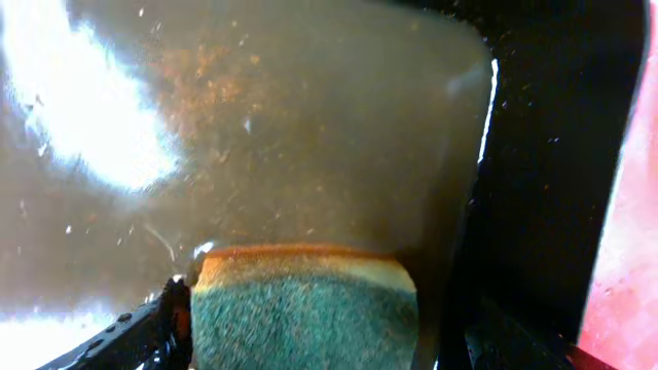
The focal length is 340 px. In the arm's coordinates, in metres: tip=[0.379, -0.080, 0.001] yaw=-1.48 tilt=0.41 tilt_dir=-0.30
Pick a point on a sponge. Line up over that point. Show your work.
Sponge: pixel (303, 315)
Going straight down, the gripper lands at: (327, 304)
Offset right in the image ~ -0.007 m
Offset up in the image ~ 0.000 m
Image right, in the arm's axes = (cos(yaw), sin(yaw)) = (cos(-1.48), sin(-1.48)) = (0.091, -0.996)
Image up, in the arm's axes = (-sin(yaw), cos(yaw)) = (0.996, 0.091)
Move = offset right * image right + offset up * image up = -0.007 * (0.091, -0.996) + 0.000 * (0.996, 0.091) = (-0.001, 0.007) m
Target = tip + move = (0.379, -0.080) + (-0.001, 0.007) = (0.378, -0.073) m
Length of the move = sqrt((-0.001)**2 + 0.007**2) = 0.007 m
Lined up before moving (within 0.02 m)? 0.007 < 0.02, so yes
